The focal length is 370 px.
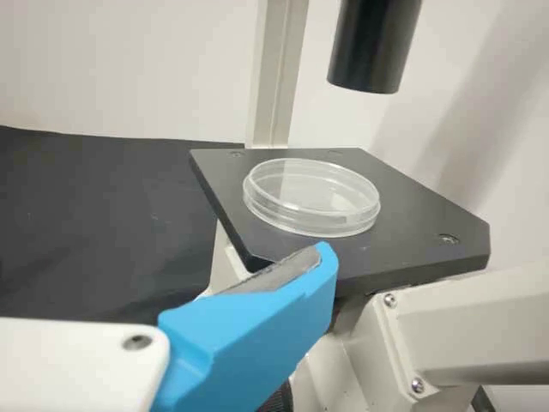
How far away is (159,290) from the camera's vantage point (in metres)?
0.423

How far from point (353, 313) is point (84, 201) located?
0.507 meters

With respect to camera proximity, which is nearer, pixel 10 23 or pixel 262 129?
pixel 262 129

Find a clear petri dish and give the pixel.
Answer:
[310,196]

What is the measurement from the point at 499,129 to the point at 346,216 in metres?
0.208

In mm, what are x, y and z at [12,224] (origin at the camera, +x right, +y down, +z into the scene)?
(-353, 26, 509)

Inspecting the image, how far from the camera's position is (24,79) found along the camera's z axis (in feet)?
2.572

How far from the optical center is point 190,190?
66.0cm

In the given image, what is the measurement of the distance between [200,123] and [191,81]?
0.095 meters

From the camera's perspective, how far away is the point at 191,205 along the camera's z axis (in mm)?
612

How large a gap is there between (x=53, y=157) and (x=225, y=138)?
36.7cm

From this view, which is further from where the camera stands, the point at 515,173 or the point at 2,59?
the point at 2,59

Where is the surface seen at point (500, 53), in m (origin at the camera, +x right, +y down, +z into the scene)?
(0.196, -0.132, 0.329)

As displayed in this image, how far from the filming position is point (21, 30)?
74.3cm

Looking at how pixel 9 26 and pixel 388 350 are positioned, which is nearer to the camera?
pixel 388 350

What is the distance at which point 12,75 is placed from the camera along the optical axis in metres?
0.777

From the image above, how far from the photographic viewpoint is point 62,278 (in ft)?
1.399

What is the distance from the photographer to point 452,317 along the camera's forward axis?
16.1 cm
